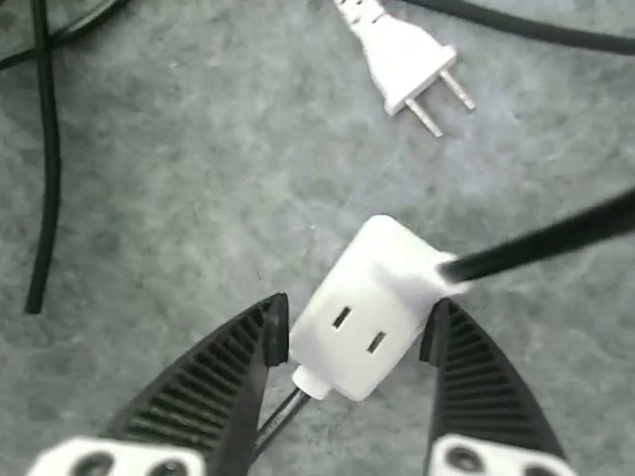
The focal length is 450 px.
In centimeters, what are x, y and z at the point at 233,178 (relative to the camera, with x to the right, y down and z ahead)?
(-2.8, -1.9, 15.6)

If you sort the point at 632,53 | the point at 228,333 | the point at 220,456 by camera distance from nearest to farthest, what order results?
1. the point at 220,456
2. the point at 228,333
3. the point at 632,53

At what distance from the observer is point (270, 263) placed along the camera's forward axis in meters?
0.16

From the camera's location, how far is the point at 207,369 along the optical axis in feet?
0.32

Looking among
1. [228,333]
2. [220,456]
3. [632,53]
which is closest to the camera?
[220,456]

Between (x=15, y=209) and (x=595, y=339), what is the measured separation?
0.645 ft

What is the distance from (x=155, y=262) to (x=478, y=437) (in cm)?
11.6

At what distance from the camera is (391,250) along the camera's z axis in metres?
0.14

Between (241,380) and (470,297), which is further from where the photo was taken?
(470,297)

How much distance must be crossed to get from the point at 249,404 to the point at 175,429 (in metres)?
0.02

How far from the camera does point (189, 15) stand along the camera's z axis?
0.15m

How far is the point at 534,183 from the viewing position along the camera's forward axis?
143 mm

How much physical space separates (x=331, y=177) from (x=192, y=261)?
56 mm

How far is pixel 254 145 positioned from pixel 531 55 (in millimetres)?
93

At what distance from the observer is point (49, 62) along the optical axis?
15.2 centimetres

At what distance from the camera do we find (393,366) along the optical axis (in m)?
0.14

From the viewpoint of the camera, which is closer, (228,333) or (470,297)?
(228,333)

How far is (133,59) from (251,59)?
4.1cm

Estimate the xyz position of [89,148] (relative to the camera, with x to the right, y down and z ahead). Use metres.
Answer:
(-0.078, -0.030, 0.157)

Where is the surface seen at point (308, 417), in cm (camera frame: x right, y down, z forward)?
(-0.2, 6.2, 15.1)

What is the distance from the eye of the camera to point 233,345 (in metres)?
0.11

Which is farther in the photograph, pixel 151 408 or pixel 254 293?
pixel 254 293

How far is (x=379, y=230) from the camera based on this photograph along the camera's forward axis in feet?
0.45
